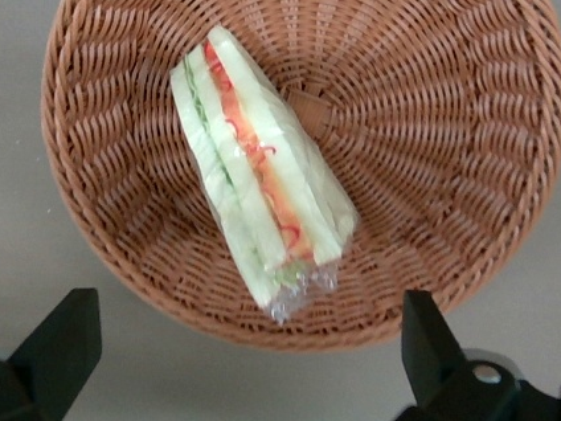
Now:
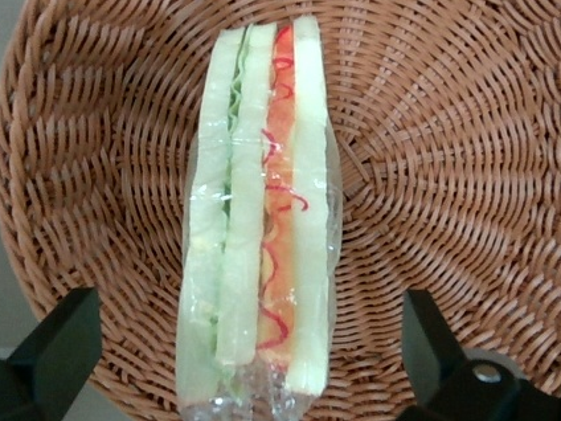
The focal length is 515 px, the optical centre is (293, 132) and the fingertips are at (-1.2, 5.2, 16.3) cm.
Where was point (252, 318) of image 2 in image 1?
[272, 234]
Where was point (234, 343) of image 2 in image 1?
[267, 253]
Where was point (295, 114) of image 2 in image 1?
[238, 96]
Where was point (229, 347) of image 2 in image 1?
[266, 257]
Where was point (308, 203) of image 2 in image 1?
[275, 147]
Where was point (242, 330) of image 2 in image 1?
[267, 243]
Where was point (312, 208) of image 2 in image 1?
[278, 149]
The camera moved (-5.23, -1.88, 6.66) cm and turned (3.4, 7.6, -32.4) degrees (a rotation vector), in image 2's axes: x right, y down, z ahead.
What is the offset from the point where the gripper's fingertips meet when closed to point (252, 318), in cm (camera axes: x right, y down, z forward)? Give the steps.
Same point in image 1: (272, 234)
Lens distortion: small
Without the rotation = (272, 234) rotated by (-3.4, -7.6, 32.4) degrees = (144, 220)
Disparity in x = 144 - 252 = -108 px
Pixels from centre = 144 - 293 = -149 px
Depth = (focal length × move right - pixels from centre × move ahead) / disparity = (515 × (-5.23) - (-149) × 6.66) / (-108) = (-2693.45 - (-992.34)) / (-108) = -1701.11 / (-108) = 15.8 cm
Right of the camera = (x - centre x) × depth / focal length = (252 - 293) × 15.8 / 515 = -1.3 cm
Down from the camera = (y - centre y) × depth / focal length = (318 - 132) × 15.8 / 515 = 5.7 cm
From the fingertips = (right, down, depth) - fingertips = (-1.3, 5.7, 15.8) - (-1.2, 5.2, 16.3) = (-0.1, 0.5, -0.5) cm
Between the fingers? yes
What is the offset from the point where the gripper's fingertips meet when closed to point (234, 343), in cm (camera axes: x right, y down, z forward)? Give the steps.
Same point in image 1: (267, 253)
Lens distortion: small
Without the rotation = (267, 253) rotated by (-3.4, -7.6, 32.4) degrees = (128, 234)
Disparity in y = 234 - 343 = -109 px
Pixels from centre = 234 - 132 = 102 px
Depth = (focal length × move down - pixels from centre × move ahead) / disparity = (515 × (-1.88) - 102 × 6.66) / (-109) = (-968.2 - 679.32) / (-109) = -1647.52 / (-109) = 15.1 cm
Right of the camera = (x - centre x) × depth / focal length = (234 - 293) × 15.1 / 515 = -1.7 cm
Down from the camera = (y - centre y) × depth / focal length = (343 - 132) × 15.1 / 515 = 6.2 cm
From the fingertips = (right, down, depth) - fingertips = (-1.7, 6.2, 15.1) - (-1.2, 5.2, 16.3) = (-0.5, 1.0, -1.2) cm
Between the fingers? yes
